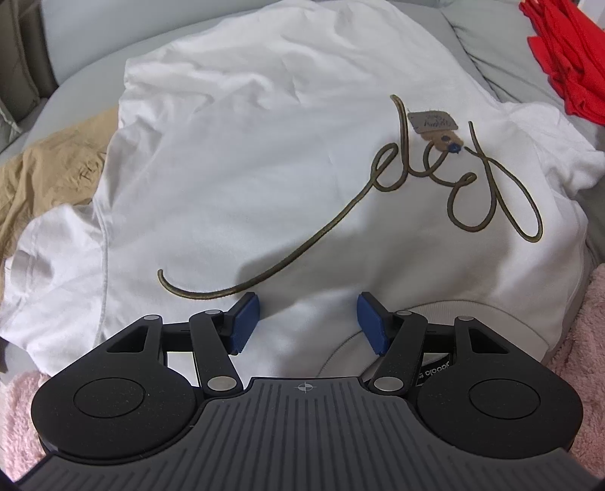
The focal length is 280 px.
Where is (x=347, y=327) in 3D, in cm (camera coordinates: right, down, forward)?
(2.1, 4.8, 14.6)

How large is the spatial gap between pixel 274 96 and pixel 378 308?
0.22m

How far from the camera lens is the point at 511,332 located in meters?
0.13

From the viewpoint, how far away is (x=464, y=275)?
0.496 ft

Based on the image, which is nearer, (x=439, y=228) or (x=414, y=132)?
(x=439, y=228)

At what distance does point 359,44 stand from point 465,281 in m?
0.29

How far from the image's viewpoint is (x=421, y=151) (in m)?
0.20

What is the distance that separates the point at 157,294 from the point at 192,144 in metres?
0.14

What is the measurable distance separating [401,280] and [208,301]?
0.11 metres

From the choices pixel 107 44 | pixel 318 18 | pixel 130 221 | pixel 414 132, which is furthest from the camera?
pixel 107 44

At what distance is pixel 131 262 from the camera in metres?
0.17

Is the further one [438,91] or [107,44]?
[107,44]

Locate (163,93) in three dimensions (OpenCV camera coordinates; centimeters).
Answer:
(-17.1, -17.2, 27.0)

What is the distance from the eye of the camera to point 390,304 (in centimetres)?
14.8

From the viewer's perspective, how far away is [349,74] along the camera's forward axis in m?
0.25

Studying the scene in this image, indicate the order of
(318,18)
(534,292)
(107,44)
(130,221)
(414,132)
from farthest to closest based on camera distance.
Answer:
(107,44), (318,18), (414,132), (130,221), (534,292)

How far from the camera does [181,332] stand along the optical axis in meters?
0.09

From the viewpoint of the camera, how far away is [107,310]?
0.494ft

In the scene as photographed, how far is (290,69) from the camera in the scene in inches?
10.46

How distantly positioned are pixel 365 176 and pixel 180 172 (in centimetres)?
14.4

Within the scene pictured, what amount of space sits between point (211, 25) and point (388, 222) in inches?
17.46

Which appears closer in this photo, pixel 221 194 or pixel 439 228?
pixel 439 228

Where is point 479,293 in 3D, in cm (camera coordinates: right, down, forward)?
(10.2, 3.3, 14.5)
